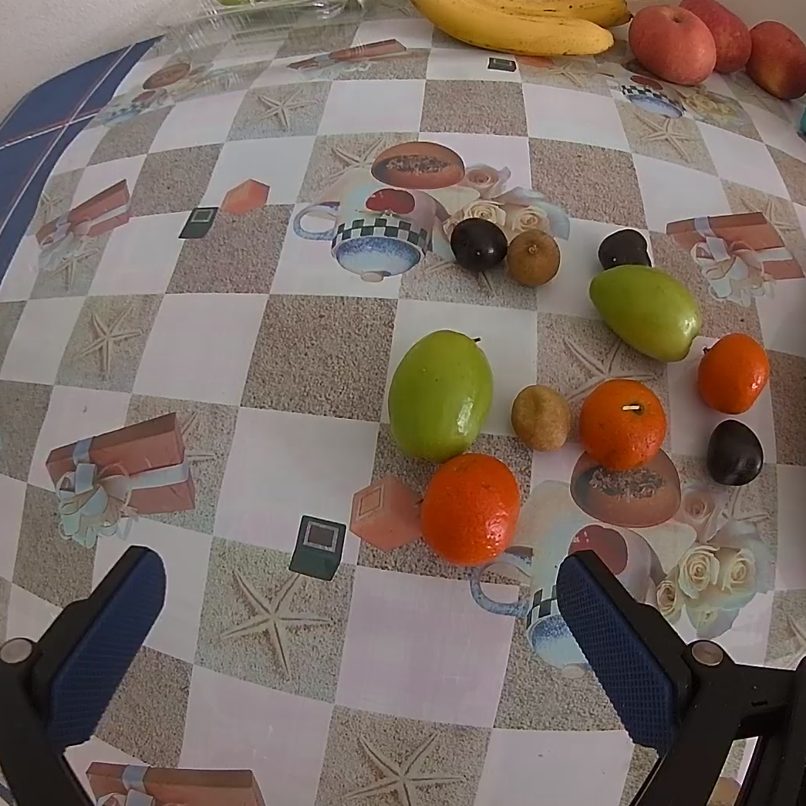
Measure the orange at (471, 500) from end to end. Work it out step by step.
Physical span ~ 3.9 cm
Edges: (457, 564), (482, 454)
Span in the image = sqrt((482 - 457)**2 + (564 - 454)**2) = 113 px
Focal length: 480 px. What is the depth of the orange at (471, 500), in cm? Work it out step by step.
Distance from the camera = focal length * physical span / span in the image = 480 * 3.9 / 113 = 16.6 cm
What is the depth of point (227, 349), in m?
0.230
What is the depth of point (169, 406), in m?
0.226
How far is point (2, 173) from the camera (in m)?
0.363
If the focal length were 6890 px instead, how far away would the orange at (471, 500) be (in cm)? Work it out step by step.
Distance from the camera = focal length * physical span / span in the image = 6890 * 3.9 / 113 = 237.8 cm
